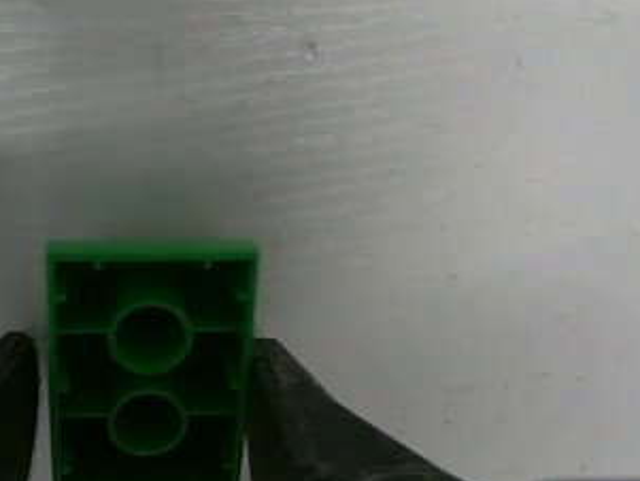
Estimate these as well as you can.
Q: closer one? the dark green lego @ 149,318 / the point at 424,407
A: The dark green lego @ 149,318
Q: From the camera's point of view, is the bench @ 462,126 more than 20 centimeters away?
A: Nope
